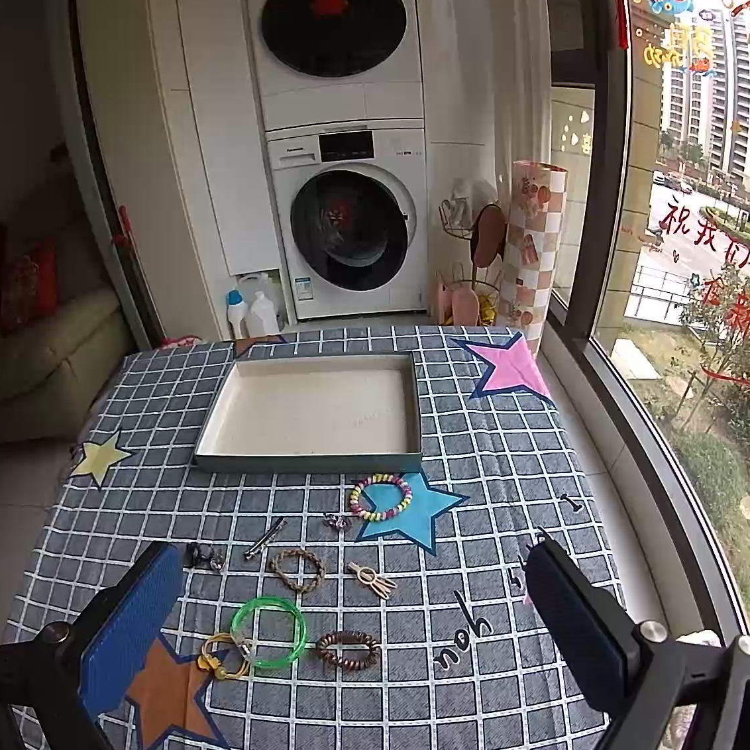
Not the length, the width: how wide is the empty tray (mm)?
Answer: 304 millimetres
What's the camera depth reading for the empty tray (mm)?
Answer: 492 millimetres
